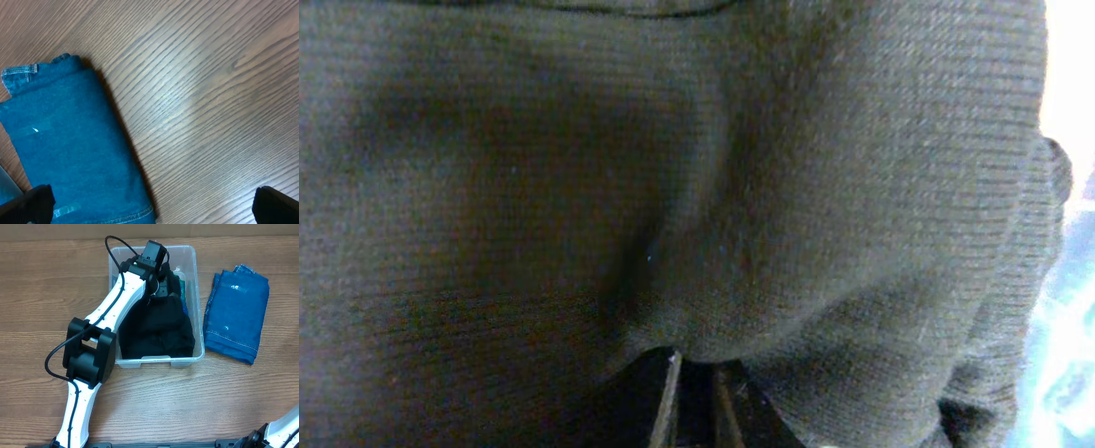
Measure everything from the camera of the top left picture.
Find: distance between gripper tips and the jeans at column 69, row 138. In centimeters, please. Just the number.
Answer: 25.9
